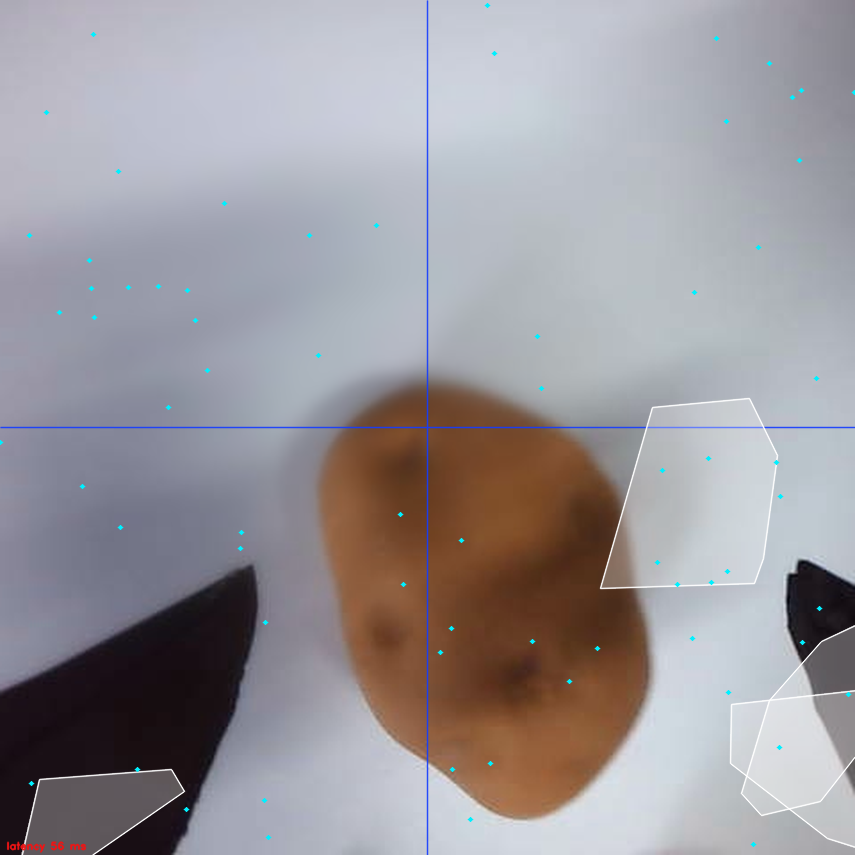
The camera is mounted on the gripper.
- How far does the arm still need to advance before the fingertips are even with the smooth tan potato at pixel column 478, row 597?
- Only counting the approach direction, the smooth tan potato at pixel column 478, row 597 is forward of the fingertip plane by 0.9in.
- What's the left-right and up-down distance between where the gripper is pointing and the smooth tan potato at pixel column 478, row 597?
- Pointing the fingers straight at the smooth tan potato at pixel column 478, row 597 calls for a shift of 0.4in left and 0.6in down.
